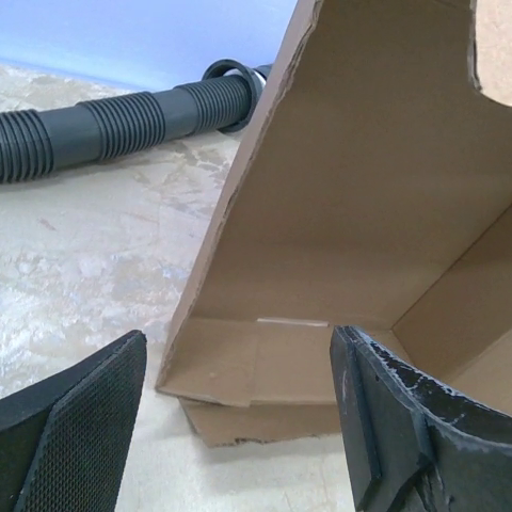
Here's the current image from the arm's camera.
Question: By how much, and which way, is the cardboard at pixel (433, 219) off to the side of the gripper?
A: 106 mm to the right B: 106 mm to the left
Answer: A

